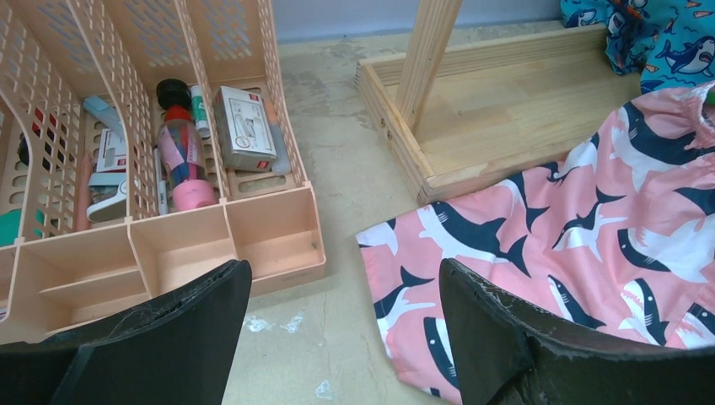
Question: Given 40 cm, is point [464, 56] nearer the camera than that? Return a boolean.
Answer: False

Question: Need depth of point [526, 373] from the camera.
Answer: 7.2 cm.

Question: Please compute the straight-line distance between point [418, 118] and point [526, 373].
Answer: 40.9 cm.

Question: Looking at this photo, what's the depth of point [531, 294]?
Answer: 38.8 cm.

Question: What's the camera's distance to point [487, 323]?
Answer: 9.4 cm.

